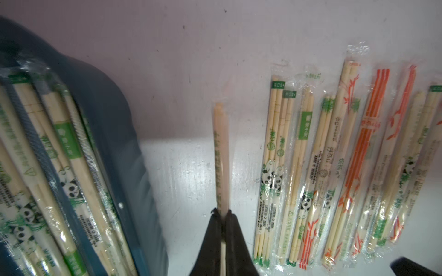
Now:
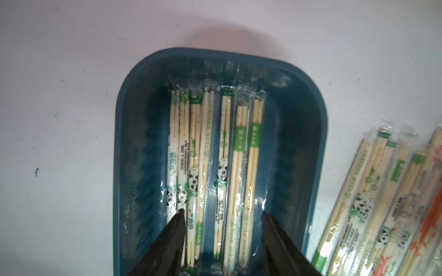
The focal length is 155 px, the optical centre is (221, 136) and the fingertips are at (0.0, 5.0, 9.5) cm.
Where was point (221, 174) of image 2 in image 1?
[70, 191]
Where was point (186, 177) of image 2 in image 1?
[15, 210]
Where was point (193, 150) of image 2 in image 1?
[3, 173]
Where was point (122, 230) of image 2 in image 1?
out of view
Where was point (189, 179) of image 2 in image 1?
[20, 212]
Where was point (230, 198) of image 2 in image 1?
[97, 215]
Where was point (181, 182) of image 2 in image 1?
[10, 218]
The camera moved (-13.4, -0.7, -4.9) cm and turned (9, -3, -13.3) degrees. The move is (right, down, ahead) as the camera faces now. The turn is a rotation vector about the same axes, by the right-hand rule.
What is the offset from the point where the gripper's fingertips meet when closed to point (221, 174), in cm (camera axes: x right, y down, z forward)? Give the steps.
Same point in image 1: (70, 191)
Lens distortion: small
Corrected for the turn = (70, 191) rotated by (-9, 3, 13.3) degrees = (67, 180)
Shift in x = 67 - 221 = -154 px
Pixels from centre = 67 - 221 = -154 px
Depth = (focal length × move right - pixels from centre × move ahead) / shift = (155 × (-13.4) - (-154) × (-4.9)) / (-154) = (-2077 - 754.6) / (-154) = -2831.6 / (-154) = 18.4 cm
Right of the camera ≈ 0.1 cm
Down from the camera ≈ 4.3 cm
Offset = (right, down, depth) - fingertips = (0.1, 4.3, 18.4) - (0.0, 5.0, 9.5) = (0.1, -0.7, 8.9) cm
Is that point where the fingertips would close? no
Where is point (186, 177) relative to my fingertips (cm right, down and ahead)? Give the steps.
Same point in image 1: (15, 210)
Lens distortion: small
Corrected for the turn = (15, 210) rotated by (-9, 3, 13.3) degrees = (10, 185)
Shift in x = 10 - 186 = -176 px
Pixels from centre = 10 - 221 = -211 px
Depth = (focal length × move right - pixels from centre × move ahead) / shift = (155 × (-13.4) - (-211) × (-4.9)) / (-176) = (-2077 - 1033.9) / (-176) = -3110.9 / (-176) = 17.7 cm
Right of the camera ≈ -4.0 cm
Down from the camera ≈ 4.5 cm
Offset = (right, down, depth) - fingertips = (-4.0, 4.5, 17.7) - (0.0, 5.0, 9.5) = (-4.0, -0.5, 8.2) cm
Is that point where the fingertips would close? no
